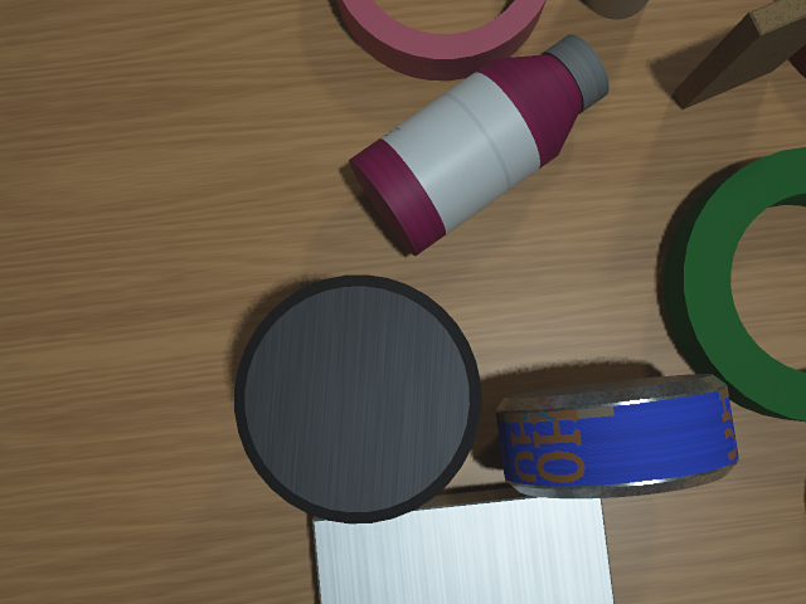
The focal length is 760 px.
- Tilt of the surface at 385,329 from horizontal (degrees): 0
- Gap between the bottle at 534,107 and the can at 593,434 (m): 0.068
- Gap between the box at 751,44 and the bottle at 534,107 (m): 0.038
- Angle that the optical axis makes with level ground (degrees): 84
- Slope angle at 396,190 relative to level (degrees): 5
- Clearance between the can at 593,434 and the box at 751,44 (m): 0.120
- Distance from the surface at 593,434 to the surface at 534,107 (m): 0.128
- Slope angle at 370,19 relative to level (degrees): 0
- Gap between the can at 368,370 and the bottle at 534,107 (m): 0.022
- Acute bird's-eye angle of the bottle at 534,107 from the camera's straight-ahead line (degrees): 54
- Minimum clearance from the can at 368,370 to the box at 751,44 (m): 0.152
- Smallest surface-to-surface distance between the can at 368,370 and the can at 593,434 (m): 0.013
